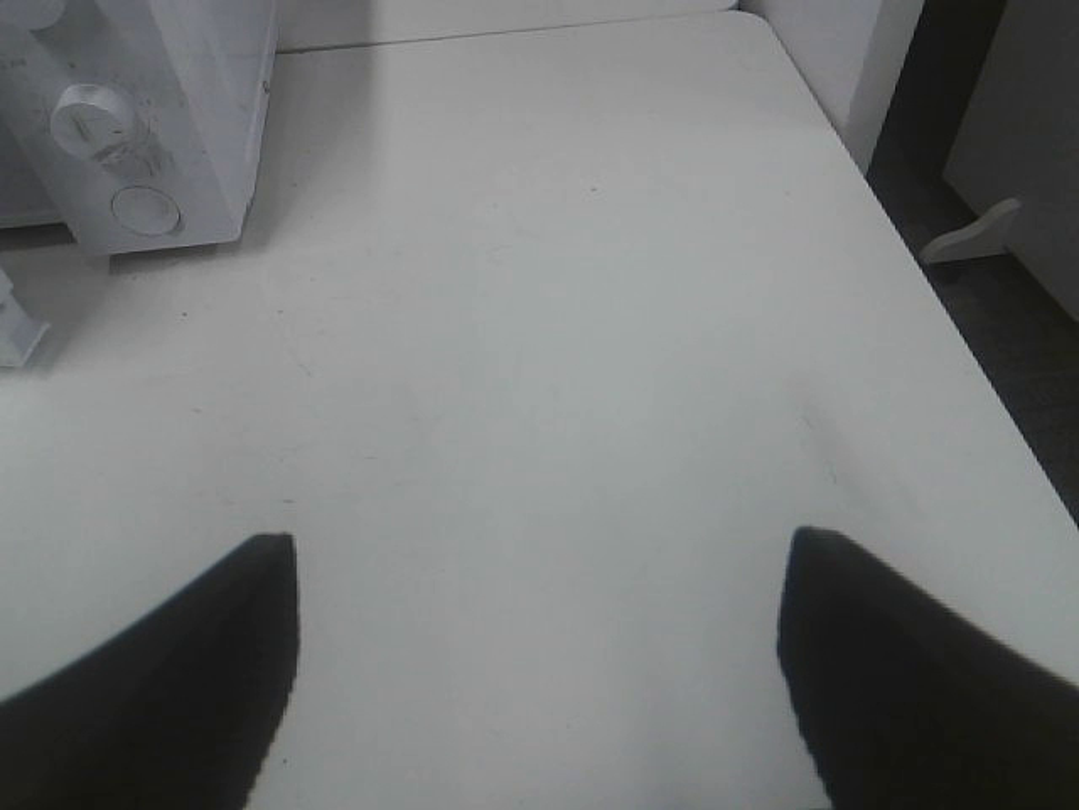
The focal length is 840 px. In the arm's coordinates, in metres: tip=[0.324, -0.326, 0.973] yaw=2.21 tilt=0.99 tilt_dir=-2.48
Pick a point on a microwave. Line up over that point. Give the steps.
Microwave: pixel (154, 102)
Going straight down, the gripper lands: below the picture
Gap right in the picture ≈ -0.196 m
Gap up in the picture ≈ 0.323 m
Picture right, in the arm's axes = (cos(yaw), sin(yaw)) = (cos(2.21), sin(2.21)) = (-0.597, 0.803)
Picture up, in the arm's axes = (-sin(yaw), cos(yaw)) = (-0.803, -0.597)
Move = gap right * picture right + gap up * picture up = -0.196 * (-0.597, 0.803) + 0.323 * (-0.803, -0.597) = (-0.142, -0.350) m
Goal = tip + move = (0.324, -0.326) + (-0.142, -0.350) = (0.182, -0.676) m
Distance to move = sqrt((-0.142)^2 + (-0.350)^2) = 0.378 m
Lined up already (within 0.02 m)? 0.378 >= 0.02, so no
